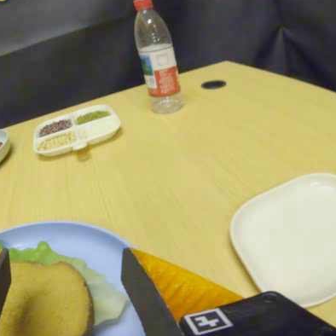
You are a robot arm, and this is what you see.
* **closer to camera (the wooden table at pixel (202, 160) vs the blue plate at pixel (108, 245)):** the blue plate
* **measured depth of point (87, 186):** 35.5 centimeters
* **point (81, 208) z distance from camera:** 31.5 centimeters
* **point (187, 292) depth:** 10.9 centimeters
* **estimated depth of point (59, 142):** 45.4 centimeters
* **lens-to-point (149, 60) distance:** 45.1 centimeters
* **depth order point (4, 14) vs point (142, 32) - farther:** point (4, 14)
* **point (4, 14) to the wooden table at pixel (202, 160) dist:** 69.4 centimeters
